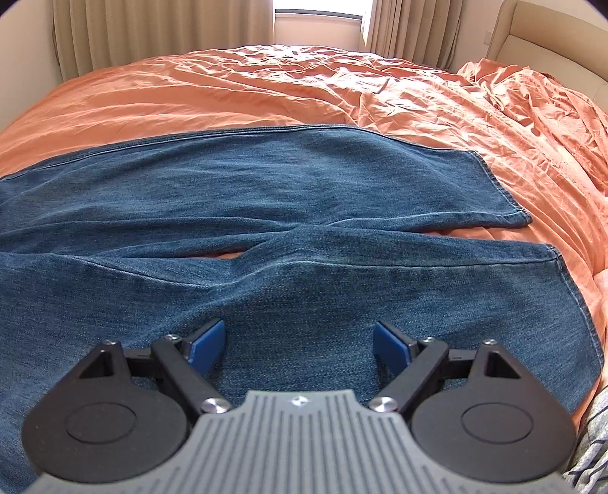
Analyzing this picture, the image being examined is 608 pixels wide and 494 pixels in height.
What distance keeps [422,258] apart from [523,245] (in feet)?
0.46

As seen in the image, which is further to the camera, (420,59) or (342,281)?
(420,59)

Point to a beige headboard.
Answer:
(550,41)

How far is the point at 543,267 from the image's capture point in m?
0.21

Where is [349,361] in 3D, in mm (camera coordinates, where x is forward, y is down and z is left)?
(148, 59, -26)

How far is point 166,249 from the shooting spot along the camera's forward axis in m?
0.20

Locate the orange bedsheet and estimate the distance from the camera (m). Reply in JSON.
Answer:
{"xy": [265, 83], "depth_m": 0.490}

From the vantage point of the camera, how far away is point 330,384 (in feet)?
0.46

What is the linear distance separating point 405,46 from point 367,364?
6.231 feet

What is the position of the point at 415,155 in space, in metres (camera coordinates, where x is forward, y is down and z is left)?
(0.322, -0.126, -0.142)

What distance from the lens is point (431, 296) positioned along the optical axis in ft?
0.59

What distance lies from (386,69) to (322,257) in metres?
0.84

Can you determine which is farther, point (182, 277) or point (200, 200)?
point (200, 200)

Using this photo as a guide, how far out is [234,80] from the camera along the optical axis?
0.53m

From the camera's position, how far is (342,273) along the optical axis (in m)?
0.17

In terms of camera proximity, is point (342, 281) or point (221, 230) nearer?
point (342, 281)

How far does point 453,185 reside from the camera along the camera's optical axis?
289 mm

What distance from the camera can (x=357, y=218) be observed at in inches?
9.44

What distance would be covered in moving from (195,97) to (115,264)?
1.250 feet
